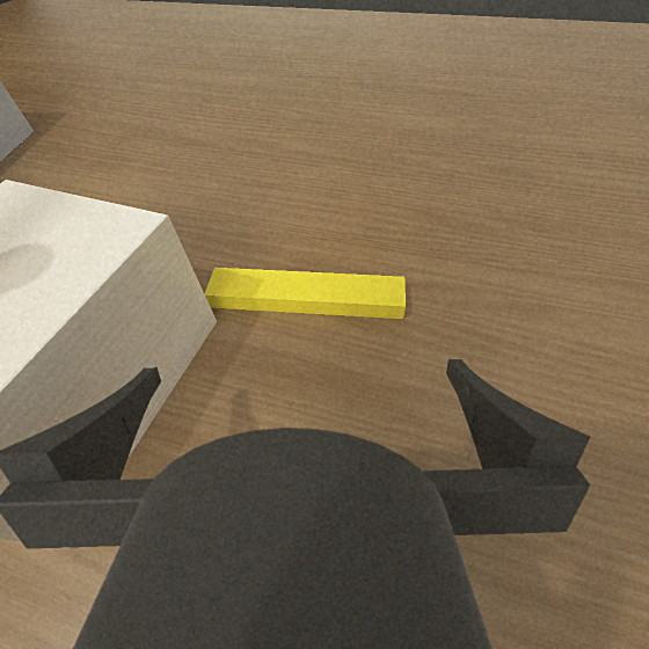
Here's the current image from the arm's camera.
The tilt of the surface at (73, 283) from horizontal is 0°.
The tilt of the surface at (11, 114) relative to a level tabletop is 90°.
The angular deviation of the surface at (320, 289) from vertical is 90°.
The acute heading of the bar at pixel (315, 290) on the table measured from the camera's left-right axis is 6°.
